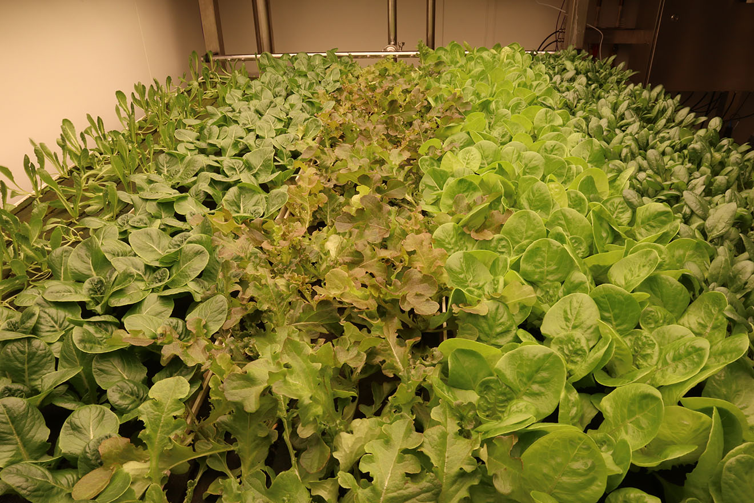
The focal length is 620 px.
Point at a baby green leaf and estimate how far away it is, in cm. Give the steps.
Location: (162, 419)
Edge pixels: (152, 481), (172, 377)
Span in pixels = sqrt((172 - 152)^2 + (481 - 377)^2) = 106 px
Real span ≈ 10.1 cm
Depth = focal length * real span / span in pixels = 620 * 10.1 / 106 = 59.1 cm
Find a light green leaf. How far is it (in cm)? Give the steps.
Location: (633, 414)
Edge pixels: (598, 431), (661, 399)
Span in pixels = sqrt((661 - 598)^2 + (431 - 399)^2) = 71 px
Real span ≈ 6.1 cm
Depth = focal length * real span / span in pixels = 620 * 6.1 / 71 = 53.3 cm
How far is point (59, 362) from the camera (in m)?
0.676
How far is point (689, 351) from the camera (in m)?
0.577
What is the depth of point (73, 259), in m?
0.801
